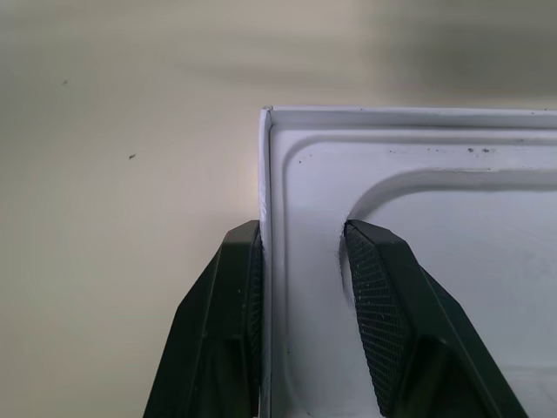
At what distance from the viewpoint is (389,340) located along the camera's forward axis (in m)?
0.066

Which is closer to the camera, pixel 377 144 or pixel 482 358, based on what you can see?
pixel 482 358

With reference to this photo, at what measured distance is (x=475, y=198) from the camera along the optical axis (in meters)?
0.107

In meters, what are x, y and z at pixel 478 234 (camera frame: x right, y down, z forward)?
(0.062, 0.008, 0.104)

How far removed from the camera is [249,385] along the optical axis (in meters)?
0.064

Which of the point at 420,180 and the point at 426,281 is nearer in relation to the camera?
the point at 426,281

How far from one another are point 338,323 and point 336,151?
5.0 centimetres

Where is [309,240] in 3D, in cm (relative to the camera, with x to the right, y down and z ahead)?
(1.0, 0.9, 9.6)

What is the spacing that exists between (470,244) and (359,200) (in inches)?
1.46

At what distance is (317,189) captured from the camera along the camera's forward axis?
0.332ft

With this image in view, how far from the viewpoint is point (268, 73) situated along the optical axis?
0.463ft

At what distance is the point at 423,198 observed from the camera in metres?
0.106

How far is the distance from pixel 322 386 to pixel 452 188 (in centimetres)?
7.1

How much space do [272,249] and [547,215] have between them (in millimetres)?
88

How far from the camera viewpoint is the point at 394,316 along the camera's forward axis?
64mm

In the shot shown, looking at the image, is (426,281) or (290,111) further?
(290,111)

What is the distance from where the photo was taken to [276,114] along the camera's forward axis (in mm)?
103

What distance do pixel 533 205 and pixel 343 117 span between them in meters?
0.067

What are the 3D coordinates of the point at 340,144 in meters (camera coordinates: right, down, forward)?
(0.021, -0.020, 0.106)

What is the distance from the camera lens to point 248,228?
86 mm

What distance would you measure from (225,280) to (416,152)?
73 millimetres
